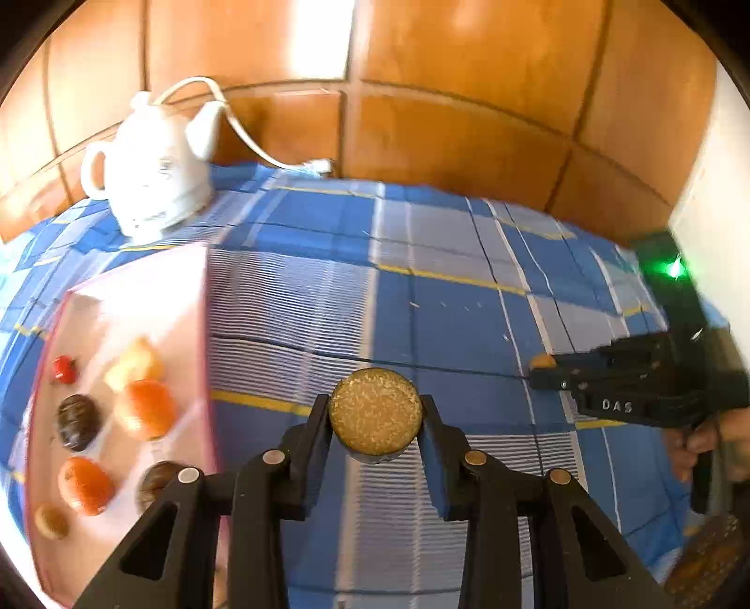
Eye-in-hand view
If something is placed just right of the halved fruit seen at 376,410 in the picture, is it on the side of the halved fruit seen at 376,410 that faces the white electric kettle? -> no
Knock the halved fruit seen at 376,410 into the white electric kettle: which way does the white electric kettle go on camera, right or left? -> left
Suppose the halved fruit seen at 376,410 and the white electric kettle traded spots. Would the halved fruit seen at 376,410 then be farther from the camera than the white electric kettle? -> yes
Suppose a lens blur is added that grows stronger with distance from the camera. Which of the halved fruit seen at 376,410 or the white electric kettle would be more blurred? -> the white electric kettle
